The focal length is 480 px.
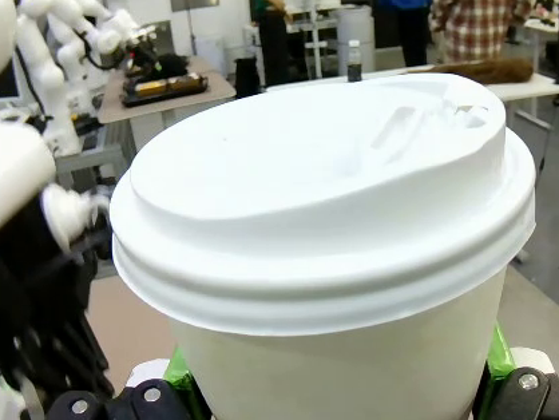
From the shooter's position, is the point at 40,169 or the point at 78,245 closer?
the point at 40,169

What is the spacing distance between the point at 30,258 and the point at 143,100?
1.924 metres

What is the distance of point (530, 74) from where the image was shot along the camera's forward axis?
190.6 cm

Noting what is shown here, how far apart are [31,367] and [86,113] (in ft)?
8.480

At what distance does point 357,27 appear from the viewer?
4563 millimetres

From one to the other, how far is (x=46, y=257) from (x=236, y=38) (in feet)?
20.352

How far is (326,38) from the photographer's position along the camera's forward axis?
503.6 cm

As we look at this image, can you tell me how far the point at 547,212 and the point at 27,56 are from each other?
2665mm

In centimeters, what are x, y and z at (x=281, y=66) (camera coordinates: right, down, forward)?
(1.0, -134.3, 443.0)

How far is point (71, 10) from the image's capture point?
1914mm

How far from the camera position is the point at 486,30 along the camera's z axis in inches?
83.31

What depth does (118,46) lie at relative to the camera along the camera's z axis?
6.576ft

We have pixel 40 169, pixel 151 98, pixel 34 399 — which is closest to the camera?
pixel 40 169

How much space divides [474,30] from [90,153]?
1884 millimetres

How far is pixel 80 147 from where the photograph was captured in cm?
208.4

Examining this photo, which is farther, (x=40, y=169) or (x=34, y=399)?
(x=34, y=399)

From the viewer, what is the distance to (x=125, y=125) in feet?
7.293

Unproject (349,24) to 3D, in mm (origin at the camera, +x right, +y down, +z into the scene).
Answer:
(681, -1829, 4544)

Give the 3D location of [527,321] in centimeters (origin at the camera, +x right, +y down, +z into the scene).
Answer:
(98.4, 45.8, 174.1)

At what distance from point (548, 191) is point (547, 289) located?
37.05 inches

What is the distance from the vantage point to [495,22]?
2.106 metres

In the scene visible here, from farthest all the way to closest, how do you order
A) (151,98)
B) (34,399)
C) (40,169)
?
(151,98), (34,399), (40,169)
